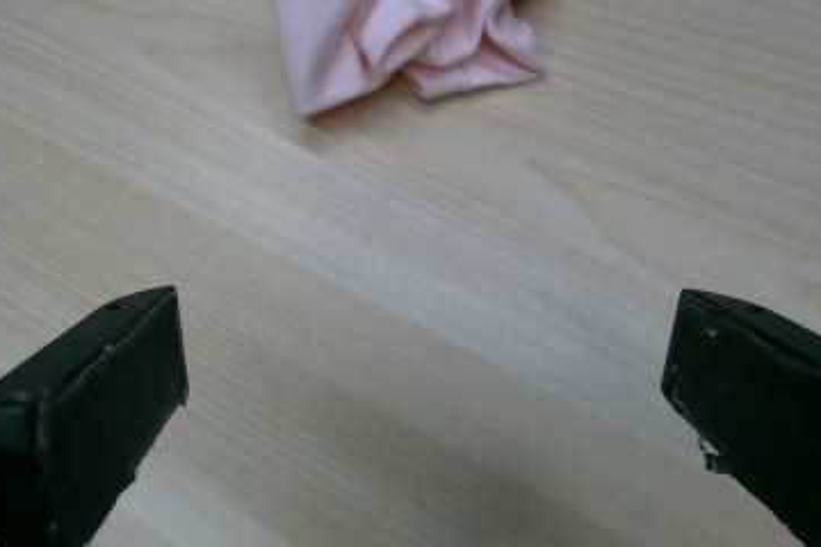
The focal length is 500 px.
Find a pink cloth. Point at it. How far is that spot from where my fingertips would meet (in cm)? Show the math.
Where the fingertips would meet: at (419, 302), depth ≈ 11.2 cm
Pink cloth: at (411, 44), depth ≈ 16.7 cm
Ahead = object depth − fingertip depth = 16.7 − 11.2 = 5.5 cm
Right of the fingertips ≈ 0.2 cm
Down from the fingertips ≈ -8.4 cm
Total distance = √(ahead² + right² + down²) = √(5.5² + 0.2² + (-8.4)²) = 10.0 cm
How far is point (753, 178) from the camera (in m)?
0.16
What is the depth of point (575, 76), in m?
0.18
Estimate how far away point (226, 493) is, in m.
0.13
